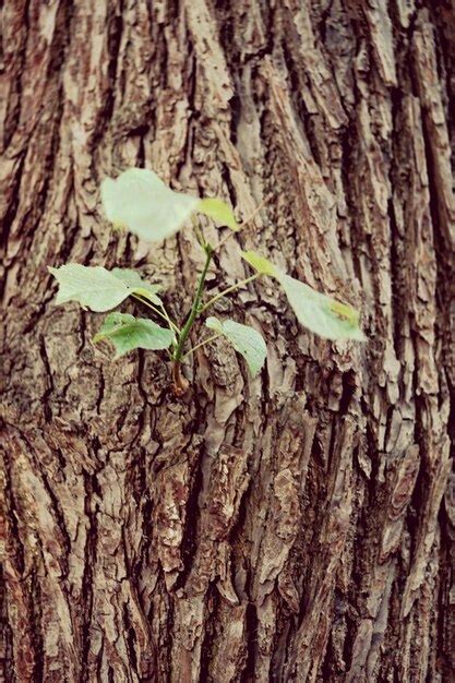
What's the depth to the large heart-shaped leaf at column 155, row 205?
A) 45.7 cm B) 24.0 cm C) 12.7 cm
A
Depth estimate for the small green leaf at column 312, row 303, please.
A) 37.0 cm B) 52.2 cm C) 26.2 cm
B
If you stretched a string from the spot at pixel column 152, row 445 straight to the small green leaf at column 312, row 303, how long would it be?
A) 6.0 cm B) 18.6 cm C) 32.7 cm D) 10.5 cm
B
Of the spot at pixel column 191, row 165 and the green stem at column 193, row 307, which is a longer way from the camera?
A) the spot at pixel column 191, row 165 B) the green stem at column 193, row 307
A
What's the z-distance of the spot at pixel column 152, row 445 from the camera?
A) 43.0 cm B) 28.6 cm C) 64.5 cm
C
